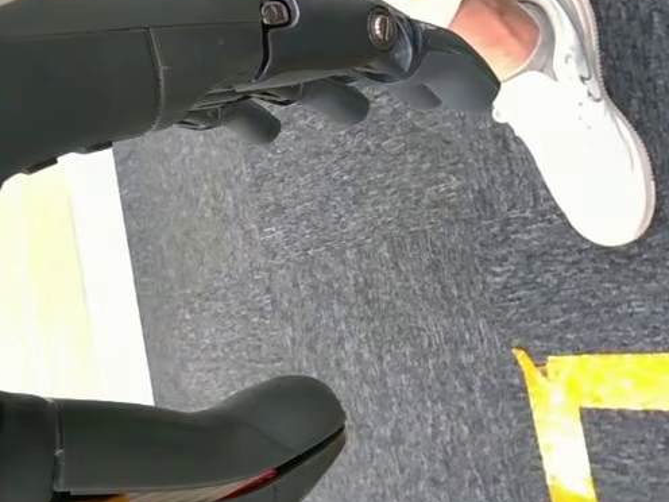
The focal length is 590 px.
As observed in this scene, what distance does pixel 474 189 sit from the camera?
714mm

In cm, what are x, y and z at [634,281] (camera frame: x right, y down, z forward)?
(30.3, 3.1, 58.9)

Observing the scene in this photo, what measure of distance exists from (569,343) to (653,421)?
0.110m

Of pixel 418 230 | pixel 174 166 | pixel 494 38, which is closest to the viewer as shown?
pixel 494 38

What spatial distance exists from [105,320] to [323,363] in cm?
69.0

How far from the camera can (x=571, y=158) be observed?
55.6 cm

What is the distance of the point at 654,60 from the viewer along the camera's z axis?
0.551 meters

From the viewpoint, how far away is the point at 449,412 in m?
0.787

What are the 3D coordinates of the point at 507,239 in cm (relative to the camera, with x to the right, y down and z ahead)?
(20.5, -1.4, 69.0)

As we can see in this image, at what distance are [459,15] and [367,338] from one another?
0.517 metres

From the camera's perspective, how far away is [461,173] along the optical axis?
2.375 feet

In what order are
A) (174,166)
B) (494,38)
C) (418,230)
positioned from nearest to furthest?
(494,38) → (418,230) → (174,166)

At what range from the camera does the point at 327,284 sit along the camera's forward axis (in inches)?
36.41

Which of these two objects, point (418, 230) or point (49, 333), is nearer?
point (418, 230)

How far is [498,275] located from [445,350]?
13.5 centimetres

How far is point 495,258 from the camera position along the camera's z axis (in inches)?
27.70

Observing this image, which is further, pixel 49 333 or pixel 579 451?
pixel 49 333

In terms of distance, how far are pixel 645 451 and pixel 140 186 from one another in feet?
3.562

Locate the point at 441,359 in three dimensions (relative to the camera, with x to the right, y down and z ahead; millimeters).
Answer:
(144, 145, 785)

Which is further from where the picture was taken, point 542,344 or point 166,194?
point 166,194

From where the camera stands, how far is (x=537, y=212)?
65.8 centimetres

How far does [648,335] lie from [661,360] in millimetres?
27

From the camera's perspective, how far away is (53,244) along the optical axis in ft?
4.405
